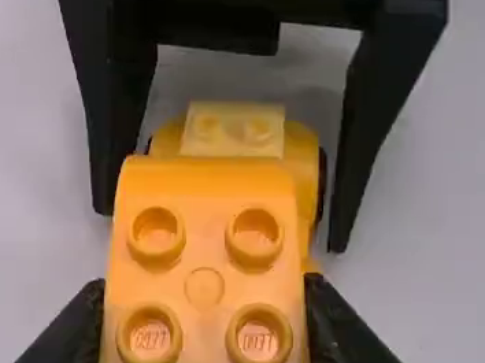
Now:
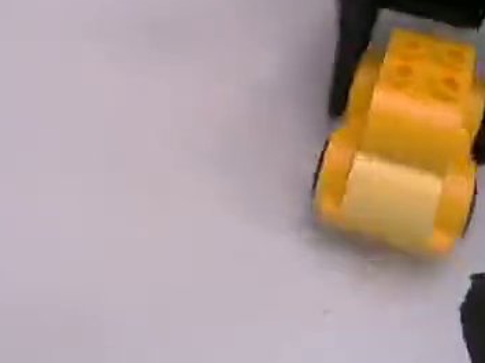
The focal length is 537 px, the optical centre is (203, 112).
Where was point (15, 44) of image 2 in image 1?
out of view
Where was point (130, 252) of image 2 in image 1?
out of view
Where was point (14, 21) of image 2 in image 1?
out of view
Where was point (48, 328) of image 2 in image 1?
out of view
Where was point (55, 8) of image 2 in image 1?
out of view
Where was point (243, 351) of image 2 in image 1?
out of view
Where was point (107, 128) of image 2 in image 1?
out of view
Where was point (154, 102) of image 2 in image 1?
out of view
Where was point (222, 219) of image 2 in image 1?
out of view
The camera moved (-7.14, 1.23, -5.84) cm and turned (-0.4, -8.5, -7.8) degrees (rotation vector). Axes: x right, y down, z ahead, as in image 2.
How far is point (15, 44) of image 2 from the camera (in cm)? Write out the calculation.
In image 1: out of view, so can't triangulate
Depth: about 33.2 cm
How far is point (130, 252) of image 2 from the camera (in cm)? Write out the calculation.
In image 1: out of view, so can't triangulate
Depth: about 23.5 cm
